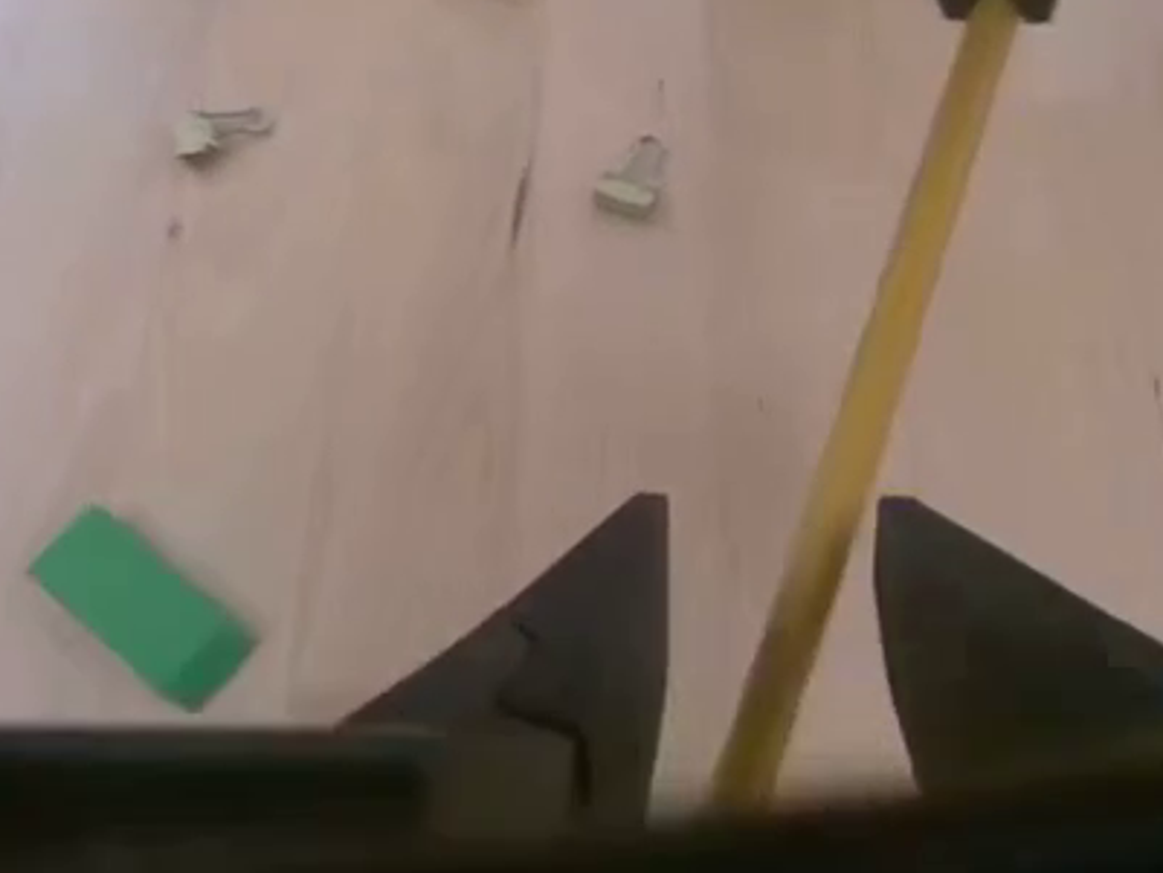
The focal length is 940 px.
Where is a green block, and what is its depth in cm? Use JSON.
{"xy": [178, 636], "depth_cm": 20.3}
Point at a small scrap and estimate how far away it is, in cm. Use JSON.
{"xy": [627, 192], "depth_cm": 24.7}
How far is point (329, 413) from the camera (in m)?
0.23
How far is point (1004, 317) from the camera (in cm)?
24.4
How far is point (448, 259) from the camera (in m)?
0.24
